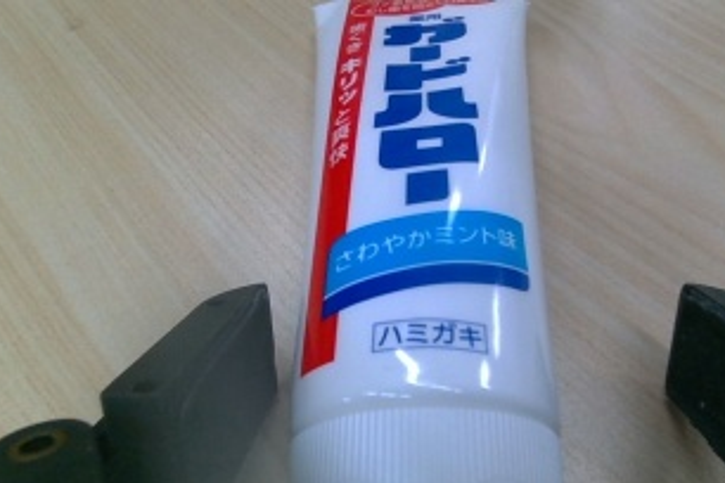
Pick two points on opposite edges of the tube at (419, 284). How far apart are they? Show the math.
Real size ≈ 3.5 cm
Edge pixels: (311, 284), (541, 284)
Apparent size = 541 - 311 = 230 px
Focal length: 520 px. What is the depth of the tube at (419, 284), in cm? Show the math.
Depth = focal length · real size / apparent size = 520 · 3.5 / 230 = 7.9 cm
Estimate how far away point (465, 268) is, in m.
0.074
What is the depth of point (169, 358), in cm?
6.6
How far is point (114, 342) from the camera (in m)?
0.108
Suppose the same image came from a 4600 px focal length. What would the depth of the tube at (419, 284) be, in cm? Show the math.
Depth = focal length · real size / apparent size = 4600 · 3.5 / 230 = 70.0 cm
